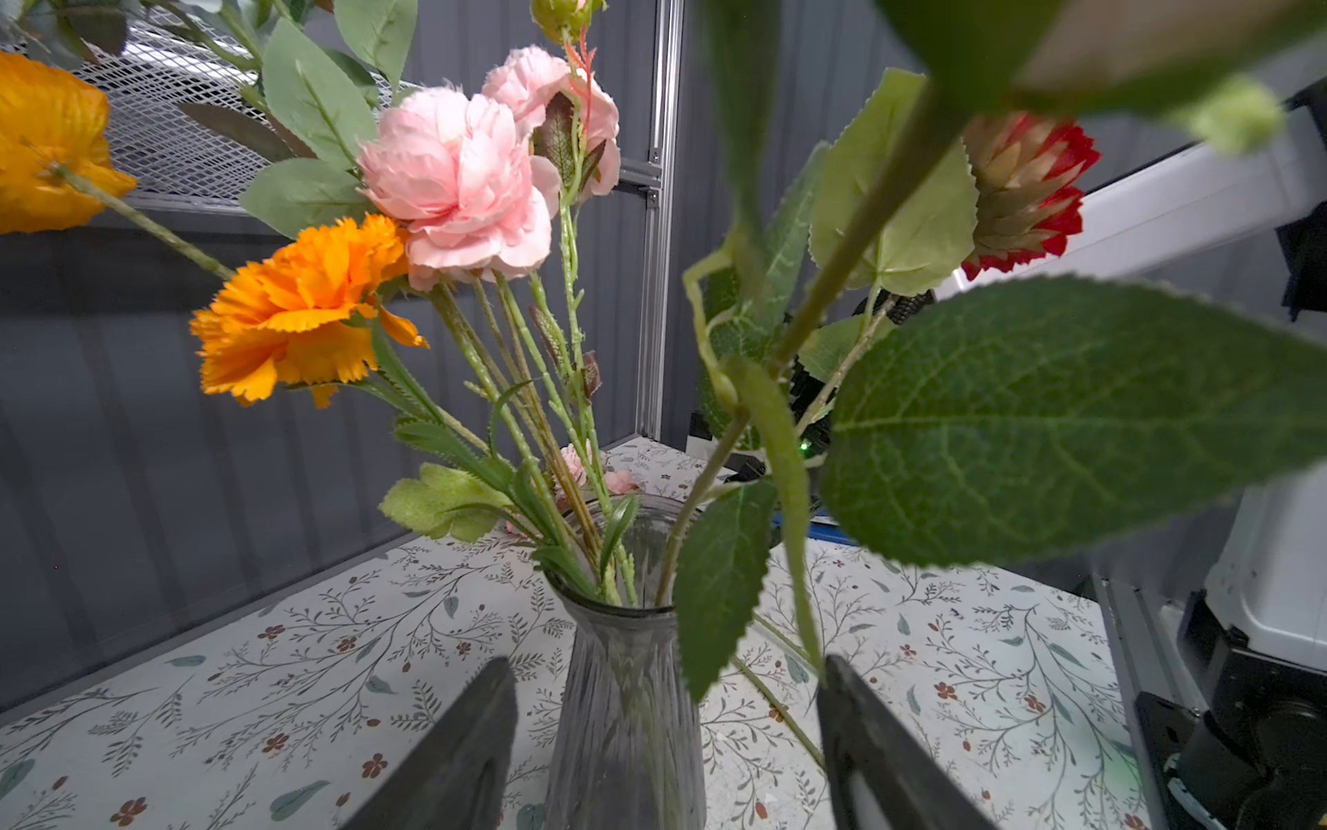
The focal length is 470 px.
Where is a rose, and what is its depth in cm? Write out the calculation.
Pixel: (453, 174)
Edge pixels: (398, 219), (529, 153)
Size in pixels = √((529 − 398)² + (219 − 153)²) = 147 px
Physical size ≈ 5.4 cm
Distance from the camera = focal length × physical size / size in pixels = 470 × 5.4 / 147 = 17.3 cm
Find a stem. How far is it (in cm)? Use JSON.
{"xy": [163, 234], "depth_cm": 17.4}
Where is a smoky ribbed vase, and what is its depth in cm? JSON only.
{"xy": [629, 770], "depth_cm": 23.8}
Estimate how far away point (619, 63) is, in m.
0.711
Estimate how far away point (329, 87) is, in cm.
18.6
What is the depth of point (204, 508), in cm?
44.7
